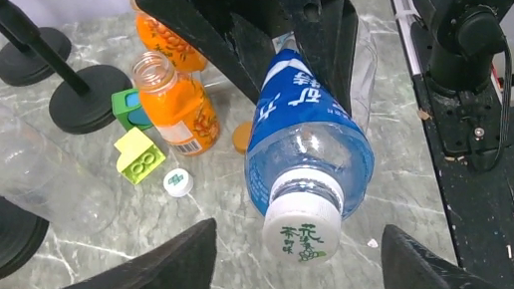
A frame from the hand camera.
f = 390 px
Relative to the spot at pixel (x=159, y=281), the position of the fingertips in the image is higher.
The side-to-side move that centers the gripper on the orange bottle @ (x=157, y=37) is 18 centimetres to the left.
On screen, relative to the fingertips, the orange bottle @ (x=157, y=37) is higher.
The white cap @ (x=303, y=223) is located 1 centimetre from the end effector's fingertips.
